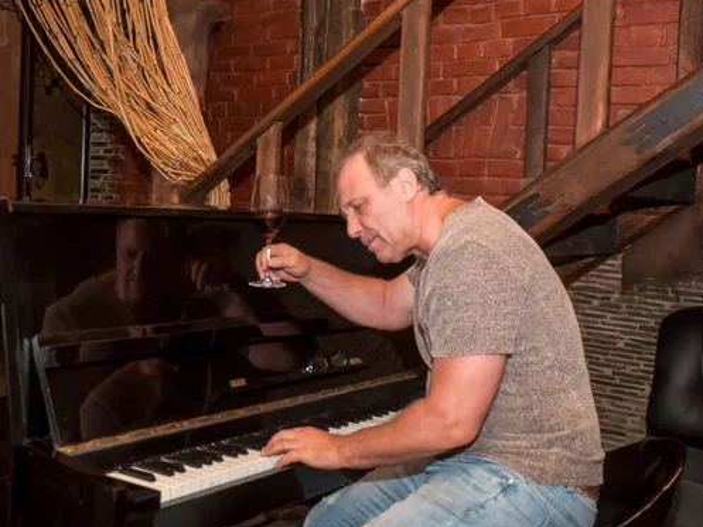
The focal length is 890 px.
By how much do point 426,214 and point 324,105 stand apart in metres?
2.53

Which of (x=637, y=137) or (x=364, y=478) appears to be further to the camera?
(x=637, y=137)

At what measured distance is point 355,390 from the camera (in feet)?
7.55

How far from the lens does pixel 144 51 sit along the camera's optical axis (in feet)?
11.9

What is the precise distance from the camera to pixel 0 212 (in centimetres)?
170

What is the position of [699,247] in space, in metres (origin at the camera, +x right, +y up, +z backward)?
(1.33, 0.06, -3.38)

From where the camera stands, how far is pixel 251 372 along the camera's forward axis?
6.81 ft

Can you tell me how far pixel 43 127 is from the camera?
5.14 m

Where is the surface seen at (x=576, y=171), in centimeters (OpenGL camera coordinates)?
(67, 27, -265)

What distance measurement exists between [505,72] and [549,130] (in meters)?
0.31

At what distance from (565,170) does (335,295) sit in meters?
0.91

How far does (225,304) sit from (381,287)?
38 centimetres

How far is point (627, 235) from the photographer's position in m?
3.51

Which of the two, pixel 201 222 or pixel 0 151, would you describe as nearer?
pixel 201 222

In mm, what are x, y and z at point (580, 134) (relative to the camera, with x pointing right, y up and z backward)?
(682, 383, -2640)

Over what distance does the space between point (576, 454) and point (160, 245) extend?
39.1 inches

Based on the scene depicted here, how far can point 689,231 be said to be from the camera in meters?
3.42

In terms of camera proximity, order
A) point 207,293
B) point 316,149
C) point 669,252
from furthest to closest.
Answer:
point 316,149, point 669,252, point 207,293

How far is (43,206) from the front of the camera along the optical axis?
1.74m

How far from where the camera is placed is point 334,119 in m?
4.27

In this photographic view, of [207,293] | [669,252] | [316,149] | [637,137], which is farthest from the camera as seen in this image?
[316,149]

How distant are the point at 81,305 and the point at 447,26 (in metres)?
2.66
